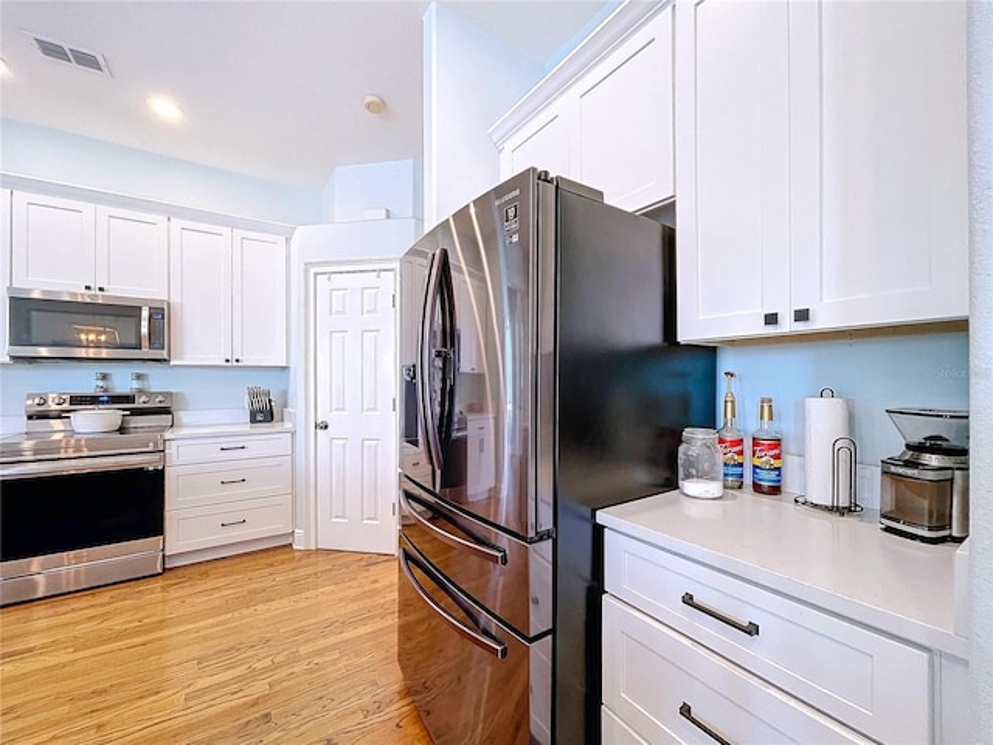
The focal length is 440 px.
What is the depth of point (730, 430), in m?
1.42
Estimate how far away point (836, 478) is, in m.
1.14
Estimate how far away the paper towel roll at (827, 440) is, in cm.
118.5
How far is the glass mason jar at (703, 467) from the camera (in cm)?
131.4
